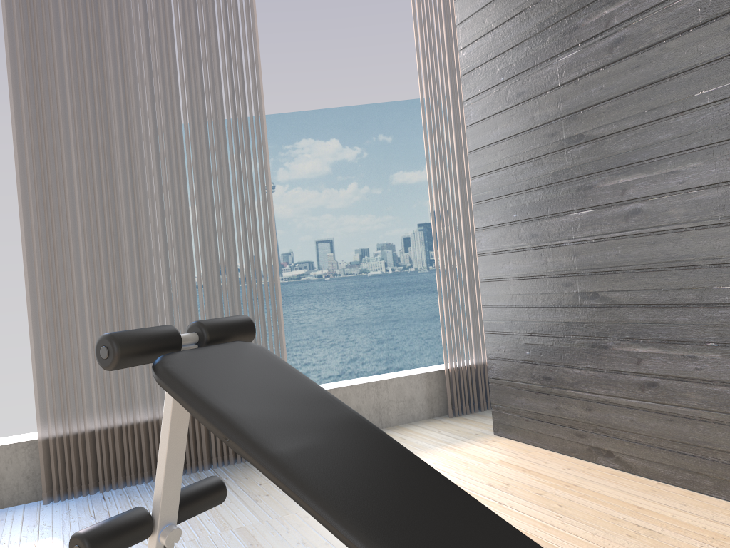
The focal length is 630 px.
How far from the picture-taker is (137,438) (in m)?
2.81

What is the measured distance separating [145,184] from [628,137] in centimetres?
205

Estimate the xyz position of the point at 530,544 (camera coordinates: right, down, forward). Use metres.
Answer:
(0.32, 0.53, 1.23)

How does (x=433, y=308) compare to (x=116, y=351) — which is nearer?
(x=116, y=351)

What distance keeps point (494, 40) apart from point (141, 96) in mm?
1627

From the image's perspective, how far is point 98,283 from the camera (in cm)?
277

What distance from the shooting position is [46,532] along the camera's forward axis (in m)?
2.30

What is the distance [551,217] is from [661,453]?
3.27 ft

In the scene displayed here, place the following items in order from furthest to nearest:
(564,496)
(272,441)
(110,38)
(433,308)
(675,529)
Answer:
(433,308) → (110,38) → (564,496) → (675,529) → (272,441)

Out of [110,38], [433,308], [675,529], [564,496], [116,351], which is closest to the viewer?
[116,351]

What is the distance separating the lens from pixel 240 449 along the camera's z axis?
1.20 m

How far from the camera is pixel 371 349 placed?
3236 centimetres

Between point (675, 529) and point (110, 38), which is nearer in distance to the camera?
point (675, 529)

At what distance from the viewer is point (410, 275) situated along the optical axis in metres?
32.3

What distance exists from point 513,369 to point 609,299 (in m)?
0.68

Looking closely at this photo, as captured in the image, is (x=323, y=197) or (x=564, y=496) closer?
(x=564, y=496)

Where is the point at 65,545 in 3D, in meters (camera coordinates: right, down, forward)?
(-1.02, 0.93, 2.16)

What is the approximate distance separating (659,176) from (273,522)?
70.4 inches

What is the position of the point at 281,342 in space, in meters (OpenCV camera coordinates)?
(-0.41, 0.34, 3.12)

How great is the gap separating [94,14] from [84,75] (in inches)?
11.0

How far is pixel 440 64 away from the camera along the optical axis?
3626 mm

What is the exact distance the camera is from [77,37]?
277 cm

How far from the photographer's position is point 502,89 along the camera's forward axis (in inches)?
112
